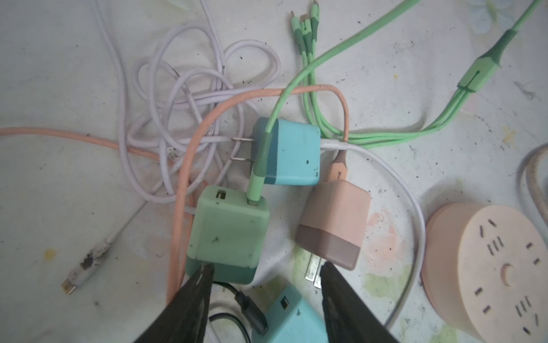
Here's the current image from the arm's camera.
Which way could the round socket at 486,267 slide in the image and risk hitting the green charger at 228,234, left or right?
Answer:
left
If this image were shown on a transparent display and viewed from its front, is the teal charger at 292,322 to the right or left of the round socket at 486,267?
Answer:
left
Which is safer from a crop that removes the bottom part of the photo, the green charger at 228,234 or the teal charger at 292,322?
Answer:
the green charger
